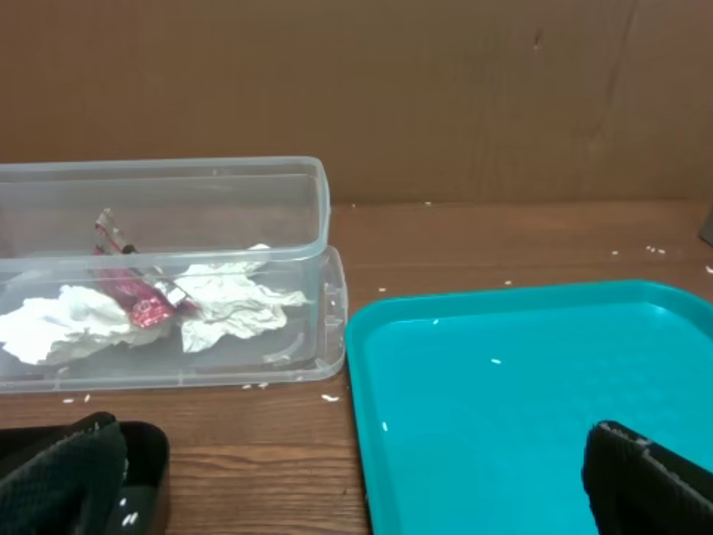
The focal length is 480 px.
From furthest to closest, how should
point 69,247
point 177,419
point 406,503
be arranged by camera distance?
1. point 69,247
2. point 177,419
3. point 406,503

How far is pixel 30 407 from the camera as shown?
0.321m

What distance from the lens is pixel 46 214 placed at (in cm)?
45.1

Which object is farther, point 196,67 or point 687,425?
point 196,67

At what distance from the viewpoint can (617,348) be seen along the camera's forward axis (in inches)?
14.58

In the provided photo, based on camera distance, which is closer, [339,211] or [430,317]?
[430,317]

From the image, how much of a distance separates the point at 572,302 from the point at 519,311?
0.160 ft

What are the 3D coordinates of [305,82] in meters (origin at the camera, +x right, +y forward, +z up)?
(-0.057, 0.541, 0.207)

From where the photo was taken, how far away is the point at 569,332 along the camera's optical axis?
38.8cm

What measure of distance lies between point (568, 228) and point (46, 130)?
2.034ft

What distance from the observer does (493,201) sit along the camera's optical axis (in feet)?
2.046

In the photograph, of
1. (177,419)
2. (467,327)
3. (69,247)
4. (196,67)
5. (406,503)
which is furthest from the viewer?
(196,67)

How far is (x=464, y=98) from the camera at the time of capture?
556 mm

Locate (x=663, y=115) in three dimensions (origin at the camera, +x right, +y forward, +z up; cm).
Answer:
(37.0, 57.7, 18.4)

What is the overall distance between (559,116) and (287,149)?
1.072 feet

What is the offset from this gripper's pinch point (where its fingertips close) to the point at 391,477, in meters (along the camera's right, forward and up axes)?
(0.021, 0.178, -0.086)

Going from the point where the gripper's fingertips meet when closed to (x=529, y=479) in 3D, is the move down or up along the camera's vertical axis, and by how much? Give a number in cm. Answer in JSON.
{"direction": "down", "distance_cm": 8.7}

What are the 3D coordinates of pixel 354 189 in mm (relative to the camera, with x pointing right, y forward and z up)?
(-3, 612, 99)

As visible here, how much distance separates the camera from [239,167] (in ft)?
1.436

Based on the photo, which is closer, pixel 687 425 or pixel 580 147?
pixel 687 425

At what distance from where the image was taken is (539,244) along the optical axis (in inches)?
20.57

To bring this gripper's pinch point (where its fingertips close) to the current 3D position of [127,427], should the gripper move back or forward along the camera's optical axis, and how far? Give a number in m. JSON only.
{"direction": "forward", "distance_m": 0.158}

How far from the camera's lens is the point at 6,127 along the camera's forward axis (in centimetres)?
55.9

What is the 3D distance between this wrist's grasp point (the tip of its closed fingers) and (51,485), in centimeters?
5.1

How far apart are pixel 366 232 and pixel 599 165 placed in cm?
31.5

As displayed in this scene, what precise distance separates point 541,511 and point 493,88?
451 mm

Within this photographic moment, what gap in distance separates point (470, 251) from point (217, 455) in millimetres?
327
